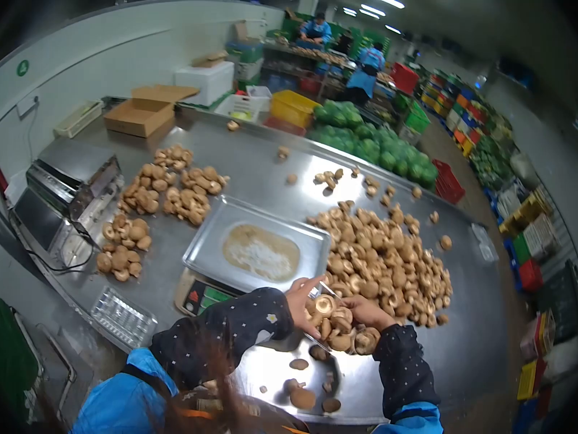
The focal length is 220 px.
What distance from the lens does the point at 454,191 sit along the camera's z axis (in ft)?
7.495

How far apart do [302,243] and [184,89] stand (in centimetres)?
121.5

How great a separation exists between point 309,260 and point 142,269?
484 millimetres

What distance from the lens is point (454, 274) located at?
0.789 metres

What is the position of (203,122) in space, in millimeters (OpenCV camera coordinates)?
(-466, -514, 1066)

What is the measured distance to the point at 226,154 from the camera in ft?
3.242

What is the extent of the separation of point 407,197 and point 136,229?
126.3 cm

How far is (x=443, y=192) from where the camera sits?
2.199m

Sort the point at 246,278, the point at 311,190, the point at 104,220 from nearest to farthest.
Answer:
the point at 246,278 → the point at 104,220 → the point at 311,190

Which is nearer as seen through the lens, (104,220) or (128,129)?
(104,220)

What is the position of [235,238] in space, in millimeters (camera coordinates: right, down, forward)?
(-139, 56, 565)

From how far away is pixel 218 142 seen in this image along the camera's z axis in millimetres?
1032

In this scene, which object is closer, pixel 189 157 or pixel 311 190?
pixel 189 157

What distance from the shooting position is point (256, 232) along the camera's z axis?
597 mm

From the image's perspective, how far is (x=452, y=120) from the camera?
5737 millimetres

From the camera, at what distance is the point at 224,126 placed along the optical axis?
1.066 meters

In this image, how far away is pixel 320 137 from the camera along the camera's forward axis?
212.1 cm

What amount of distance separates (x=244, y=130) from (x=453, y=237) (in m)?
1.247

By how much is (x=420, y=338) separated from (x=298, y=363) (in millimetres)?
430

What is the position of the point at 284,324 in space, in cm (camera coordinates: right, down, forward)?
(-0.8, 16.5, 31.5)

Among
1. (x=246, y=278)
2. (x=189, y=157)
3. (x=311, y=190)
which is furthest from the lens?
(x=311, y=190)

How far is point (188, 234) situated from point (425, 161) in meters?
2.187

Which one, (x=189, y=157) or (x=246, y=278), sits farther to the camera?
(x=189, y=157)
